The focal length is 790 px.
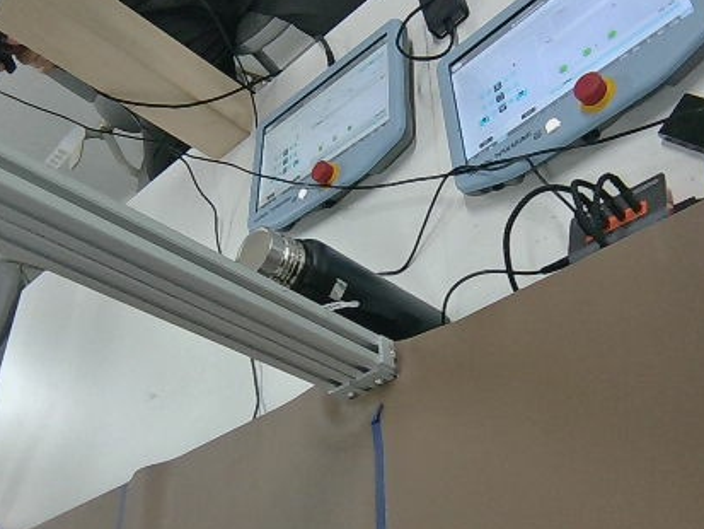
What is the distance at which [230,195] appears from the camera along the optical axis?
49.67 inches

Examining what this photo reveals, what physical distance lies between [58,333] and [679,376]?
1.322 metres

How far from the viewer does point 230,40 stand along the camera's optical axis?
1604 mm

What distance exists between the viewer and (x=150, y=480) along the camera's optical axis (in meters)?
0.861

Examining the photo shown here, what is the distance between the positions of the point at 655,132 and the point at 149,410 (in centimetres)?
81.0

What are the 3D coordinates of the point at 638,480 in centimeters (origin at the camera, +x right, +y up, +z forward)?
(17.3, -13.0, 46.3)

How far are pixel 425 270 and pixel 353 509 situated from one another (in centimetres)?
29.8

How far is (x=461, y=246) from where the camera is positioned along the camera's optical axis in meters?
0.820

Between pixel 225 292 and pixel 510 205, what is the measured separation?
1.166ft

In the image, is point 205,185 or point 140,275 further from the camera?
point 205,185

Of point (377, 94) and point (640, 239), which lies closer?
point (640, 239)

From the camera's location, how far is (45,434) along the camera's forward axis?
1.401 m

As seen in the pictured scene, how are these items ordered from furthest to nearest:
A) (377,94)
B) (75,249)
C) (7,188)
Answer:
(377,94) → (75,249) → (7,188)

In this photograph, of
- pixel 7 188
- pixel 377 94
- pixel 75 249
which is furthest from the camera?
pixel 377 94

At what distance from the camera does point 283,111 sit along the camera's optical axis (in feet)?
3.858

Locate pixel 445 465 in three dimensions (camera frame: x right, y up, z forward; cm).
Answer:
(7.0, -14.9, 57.8)

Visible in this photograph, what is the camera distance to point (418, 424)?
61.5 centimetres

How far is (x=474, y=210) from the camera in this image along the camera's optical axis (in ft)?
2.714

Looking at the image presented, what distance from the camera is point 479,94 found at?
0.856m

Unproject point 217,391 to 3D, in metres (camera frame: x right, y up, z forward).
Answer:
(-0.178, -0.168, 1.051)

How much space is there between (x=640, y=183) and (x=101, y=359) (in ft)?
3.231

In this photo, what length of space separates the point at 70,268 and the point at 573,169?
45.9 centimetres

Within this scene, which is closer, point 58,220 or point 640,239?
point 58,220
